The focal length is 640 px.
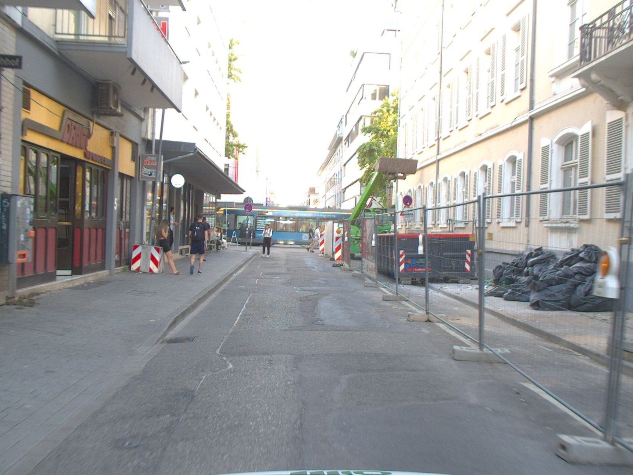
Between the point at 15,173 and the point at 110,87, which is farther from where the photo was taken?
the point at 110,87

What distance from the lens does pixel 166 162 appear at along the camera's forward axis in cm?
2329

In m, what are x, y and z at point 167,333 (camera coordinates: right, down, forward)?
(-2.28, 1.40, 9.72)

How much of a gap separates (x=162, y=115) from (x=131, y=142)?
115 inches

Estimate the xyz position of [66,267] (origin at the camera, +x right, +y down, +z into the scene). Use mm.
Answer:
(-5608, 647, 14265)

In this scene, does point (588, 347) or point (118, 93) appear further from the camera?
point (118, 93)

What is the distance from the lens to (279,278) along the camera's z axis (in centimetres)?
1991

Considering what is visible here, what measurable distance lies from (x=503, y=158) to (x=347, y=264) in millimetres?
9806

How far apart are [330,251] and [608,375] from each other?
86.2 ft

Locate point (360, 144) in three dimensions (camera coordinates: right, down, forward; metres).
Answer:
(4.06, -8.15, 58.91)

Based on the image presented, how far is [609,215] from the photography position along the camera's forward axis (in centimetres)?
1412

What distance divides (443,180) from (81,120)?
64.1ft

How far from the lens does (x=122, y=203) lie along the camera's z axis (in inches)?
711

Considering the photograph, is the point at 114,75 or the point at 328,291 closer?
the point at 114,75

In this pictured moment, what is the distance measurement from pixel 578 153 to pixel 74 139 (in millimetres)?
12106

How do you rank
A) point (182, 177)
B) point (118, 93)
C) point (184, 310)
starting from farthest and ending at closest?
point (182, 177) > point (118, 93) > point (184, 310)

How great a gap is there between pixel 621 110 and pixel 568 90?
9.60 feet

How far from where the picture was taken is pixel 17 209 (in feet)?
32.6

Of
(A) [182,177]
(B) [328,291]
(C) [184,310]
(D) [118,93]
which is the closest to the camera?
(C) [184,310]

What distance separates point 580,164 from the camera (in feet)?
51.4

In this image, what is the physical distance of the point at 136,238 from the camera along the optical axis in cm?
1899

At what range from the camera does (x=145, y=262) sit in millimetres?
18488

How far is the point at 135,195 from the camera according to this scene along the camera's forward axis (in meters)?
19.1
